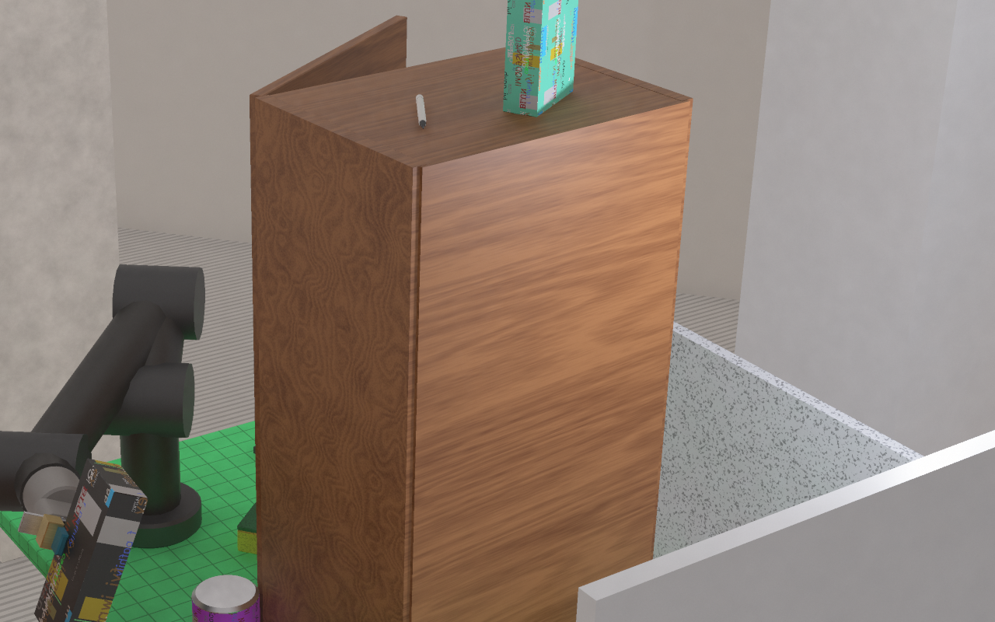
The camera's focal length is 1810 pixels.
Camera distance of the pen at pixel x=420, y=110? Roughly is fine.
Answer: about 173 centimeters
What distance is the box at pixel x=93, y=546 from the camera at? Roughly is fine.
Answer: about 184 centimeters
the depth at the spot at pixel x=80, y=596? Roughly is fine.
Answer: about 185 centimeters
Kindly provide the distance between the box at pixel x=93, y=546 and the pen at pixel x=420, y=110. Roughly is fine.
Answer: about 56 centimeters
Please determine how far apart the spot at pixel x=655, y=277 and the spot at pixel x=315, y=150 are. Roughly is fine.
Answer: about 39 centimeters
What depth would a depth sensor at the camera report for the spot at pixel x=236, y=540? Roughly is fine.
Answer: about 230 centimeters
